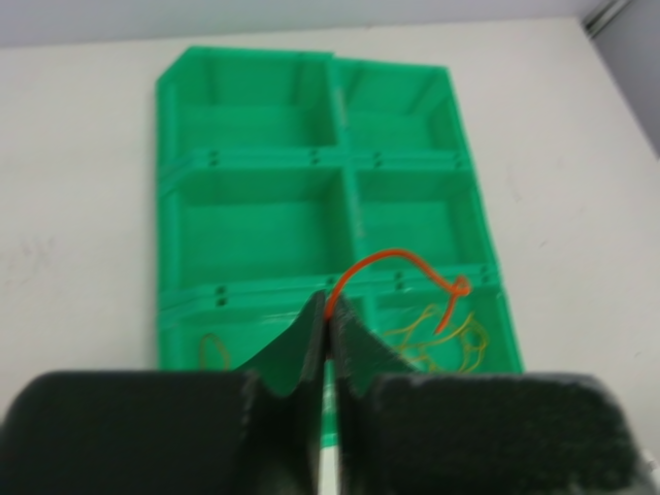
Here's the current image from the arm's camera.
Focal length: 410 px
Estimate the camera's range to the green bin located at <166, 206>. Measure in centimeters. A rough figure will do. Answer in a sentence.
I'd estimate 37 centimetres.
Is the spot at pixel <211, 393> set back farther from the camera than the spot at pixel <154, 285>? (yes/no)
No.
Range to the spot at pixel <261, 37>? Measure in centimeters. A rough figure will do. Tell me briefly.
50 centimetres from the camera.
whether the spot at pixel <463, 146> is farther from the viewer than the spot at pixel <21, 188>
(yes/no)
Yes.
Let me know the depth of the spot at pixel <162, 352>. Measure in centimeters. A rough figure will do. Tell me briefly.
Close to 33 centimetres.
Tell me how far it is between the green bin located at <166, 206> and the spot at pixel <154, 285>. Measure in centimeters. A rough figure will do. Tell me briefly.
Best guess: 8 centimetres.
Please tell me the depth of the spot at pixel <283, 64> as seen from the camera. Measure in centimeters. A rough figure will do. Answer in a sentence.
It's 40 centimetres away.
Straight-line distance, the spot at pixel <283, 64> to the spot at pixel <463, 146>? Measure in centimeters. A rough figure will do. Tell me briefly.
roughly 22 centimetres
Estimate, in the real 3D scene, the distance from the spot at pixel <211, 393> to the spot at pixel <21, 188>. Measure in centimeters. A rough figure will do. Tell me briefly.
~45 centimetres
